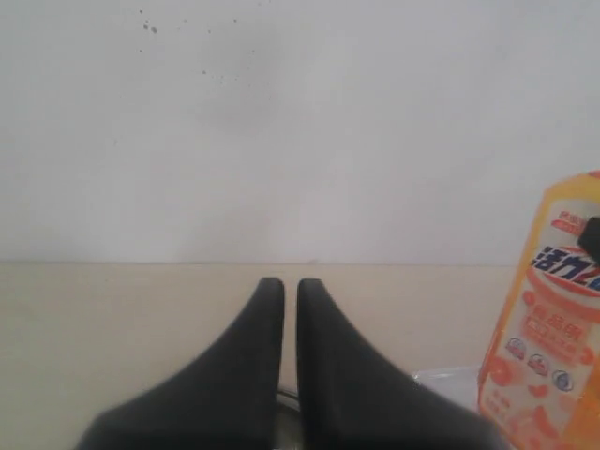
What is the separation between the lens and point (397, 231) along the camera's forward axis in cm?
76.8

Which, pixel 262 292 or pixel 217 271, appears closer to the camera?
pixel 262 292

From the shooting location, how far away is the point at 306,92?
60.2 centimetres

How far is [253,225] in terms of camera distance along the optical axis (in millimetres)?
682

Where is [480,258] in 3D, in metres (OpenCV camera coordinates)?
(0.338, 0.100, 0.858)

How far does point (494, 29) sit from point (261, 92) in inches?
13.06

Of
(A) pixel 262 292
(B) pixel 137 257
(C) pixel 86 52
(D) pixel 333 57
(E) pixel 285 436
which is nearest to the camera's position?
(A) pixel 262 292

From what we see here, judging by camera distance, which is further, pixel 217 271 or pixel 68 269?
pixel 217 271

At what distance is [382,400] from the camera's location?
63mm

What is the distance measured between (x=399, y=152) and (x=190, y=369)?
64.9 centimetres

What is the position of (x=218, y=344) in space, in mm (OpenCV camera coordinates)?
(-14, 24, 80)

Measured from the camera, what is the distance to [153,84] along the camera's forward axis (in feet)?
1.80

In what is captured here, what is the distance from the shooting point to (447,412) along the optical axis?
6.1 cm

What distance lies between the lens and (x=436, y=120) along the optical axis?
0.68 meters

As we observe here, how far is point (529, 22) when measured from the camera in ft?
2.12

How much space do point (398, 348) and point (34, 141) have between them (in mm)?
510

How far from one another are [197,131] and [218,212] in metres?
0.12

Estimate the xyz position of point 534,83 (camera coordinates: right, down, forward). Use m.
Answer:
(0.355, -0.180, 0.698)

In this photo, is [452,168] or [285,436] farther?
[452,168]

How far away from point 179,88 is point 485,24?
41.3cm

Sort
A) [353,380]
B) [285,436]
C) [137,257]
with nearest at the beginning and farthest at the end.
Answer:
[353,380] → [285,436] → [137,257]

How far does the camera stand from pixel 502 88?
0.69 m

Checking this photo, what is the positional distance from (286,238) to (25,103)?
1.251ft
